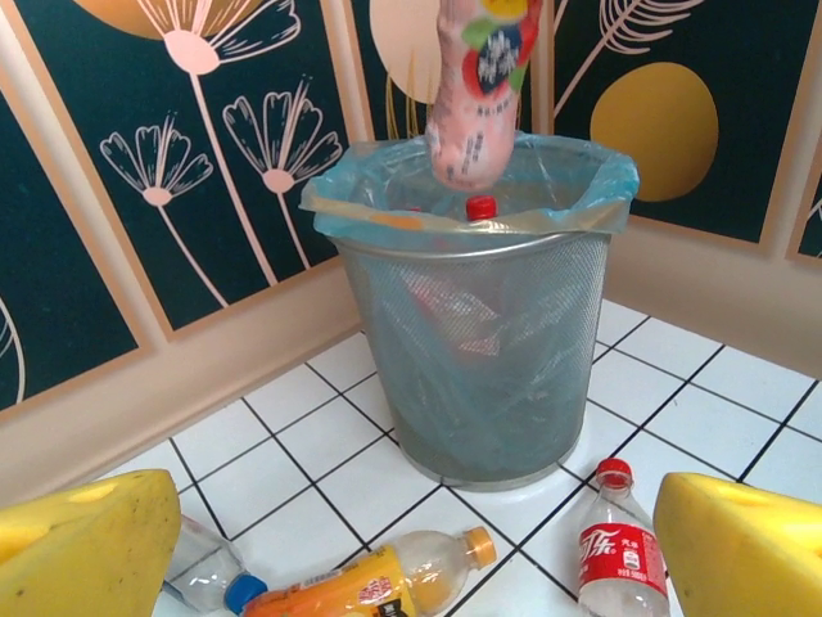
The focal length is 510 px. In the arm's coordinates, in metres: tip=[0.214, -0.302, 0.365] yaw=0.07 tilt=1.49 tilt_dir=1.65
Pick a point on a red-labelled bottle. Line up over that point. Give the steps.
Red-labelled bottle: at (609, 546)
Spot straight below the gripper: below the image
Offset right in the image ≈ 0.116 m
Offset up in the image ≈ 0.172 m
Image right, in the arm's axes = (cos(yaw), sin(yaw)) = (cos(0.07), sin(0.07)) = (0.998, 0.070)
Image up, in the arm's axes = (-sin(yaw), cos(yaw)) = (-0.070, 0.998)
Move = offset right × image right + offset up × image up = 0.116 × (0.998, 0.070) + 0.172 × (-0.070, 0.998) = (0.104, 0.180) m
Target = tip + move = (0.214, -0.302) + (0.104, 0.180) = (0.318, -0.122) m
Distance to move = √(0.104² + 0.180²) = 0.208 m
Lined up before moving (within 0.02 m)? 0.208 ≥ 0.02, so no
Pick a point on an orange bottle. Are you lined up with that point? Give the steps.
Orange bottle: at (373, 585)
Spot straight below the gripper: below the image
Offset right in the image ≈ -0.065 m
Offset up in the image ≈ 0.157 m
Image right, in the arm's axes = (cos(yaw), sin(yaw)) = (cos(0.07), sin(0.07)) = (0.998, 0.070)
Image up, in the arm's axes = (-sin(yaw), cos(yaw)) = (-0.070, 0.998)
Move = offset right × image right + offset up × image up = -0.065 × (0.998, 0.070) + 0.157 × (-0.070, 0.998) = (-0.076, 0.152) m
Target = tip + move = (0.214, -0.302) + (-0.076, 0.152) = (0.138, -0.150) m
Distance to move = √((-0.076)² + 0.152²) = 0.170 m
Lined up (within 0.02 m)? 0.170 ≥ 0.02, so no
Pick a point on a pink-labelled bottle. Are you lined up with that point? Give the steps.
Pink-labelled bottle: at (477, 95)
Spot straight below the gripper: below the image
Offset right in the image ≈ 0.046 m
Offset up in the image ≈ 0.309 m
Image right, in the arm's axes = (cos(yaw), sin(yaw)) = (cos(0.07), sin(0.07)) = (0.998, 0.070)
Image up, in the arm's axes = (-sin(yaw), cos(yaw)) = (-0.070, 0.998)
Move = offset right × image right + offset up × image up = 0.046 × (0.998, 0.070) + 0.309 × (-0.070, 0.998) = (0.024, 0.312) m
Target = tip + move = (0.214, -0.302) + (0.024, 0.312) = (0.238, 0.010) m
Distance to move = √(0.024² + 0.312²) = 0.313 m
Lined up (within 0.02 m)? 0.313 ≥ 0.02, so no
